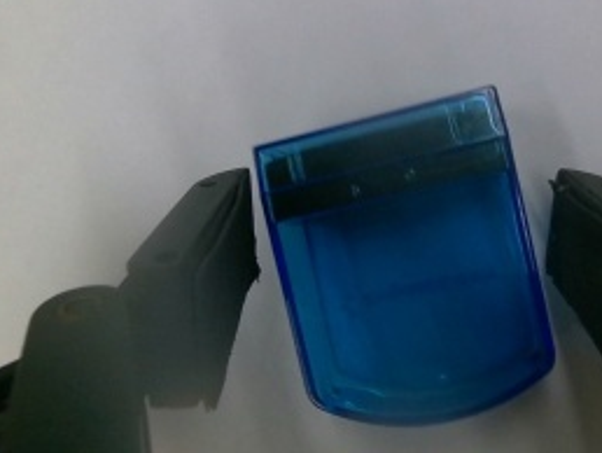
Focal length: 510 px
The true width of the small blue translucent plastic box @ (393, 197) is 4.0 centimetres.
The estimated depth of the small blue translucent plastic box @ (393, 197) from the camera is 8.1 centimetres.
